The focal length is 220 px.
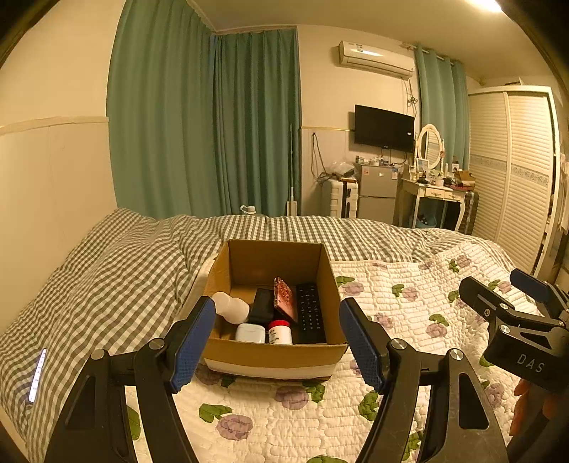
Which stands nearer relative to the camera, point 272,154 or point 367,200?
point 367,200

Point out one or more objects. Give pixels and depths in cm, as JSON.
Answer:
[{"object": "floral quilt", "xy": [391, 302], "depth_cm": 40.4}, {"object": "black remote", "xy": [311, 313], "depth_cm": 36.4}, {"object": "red-capped white bottle", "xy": [280, 331], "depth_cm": 31.1}, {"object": "dressing table", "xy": [434, 196], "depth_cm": 173.6}, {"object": "fridge", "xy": [377, 192], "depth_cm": 188.3}, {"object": "pink patterned phone case", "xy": [285, 299], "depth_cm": 36.2}]

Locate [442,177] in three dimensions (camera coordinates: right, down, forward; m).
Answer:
(1.869, -0.745, 1.852)

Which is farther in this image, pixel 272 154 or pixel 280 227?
pixel 272 154

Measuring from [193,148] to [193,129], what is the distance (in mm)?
171

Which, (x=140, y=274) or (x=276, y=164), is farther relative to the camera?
(x=276, y=164)

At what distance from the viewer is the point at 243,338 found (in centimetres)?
31.2

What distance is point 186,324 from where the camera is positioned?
0.088 metres

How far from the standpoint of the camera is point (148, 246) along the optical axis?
46.6 centimetres

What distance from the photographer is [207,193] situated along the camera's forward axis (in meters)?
2.007

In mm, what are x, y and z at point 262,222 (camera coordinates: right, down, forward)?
(-43, -71, 714)

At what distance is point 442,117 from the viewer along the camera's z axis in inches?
66.02

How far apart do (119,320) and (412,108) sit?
289.0 cm

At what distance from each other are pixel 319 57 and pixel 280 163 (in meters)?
1.344

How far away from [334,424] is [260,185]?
7.690ft

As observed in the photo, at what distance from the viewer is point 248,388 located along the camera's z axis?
0.828ft

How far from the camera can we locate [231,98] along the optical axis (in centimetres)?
196.4

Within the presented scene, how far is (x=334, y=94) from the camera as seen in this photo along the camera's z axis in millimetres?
1852
